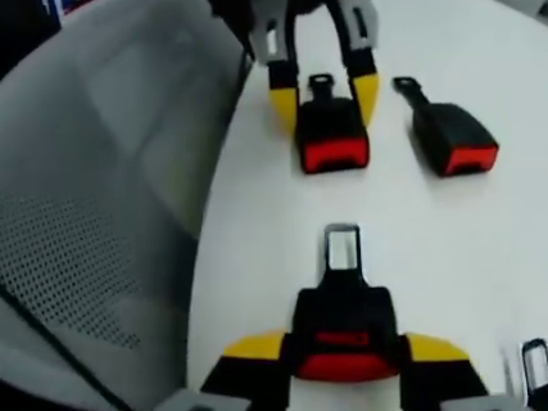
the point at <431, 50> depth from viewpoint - 31 cm
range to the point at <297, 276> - 15 cm
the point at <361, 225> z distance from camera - 16 cm
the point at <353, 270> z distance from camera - 14 cm
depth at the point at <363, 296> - 12 cm
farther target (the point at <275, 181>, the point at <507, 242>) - the point at <275, 181>
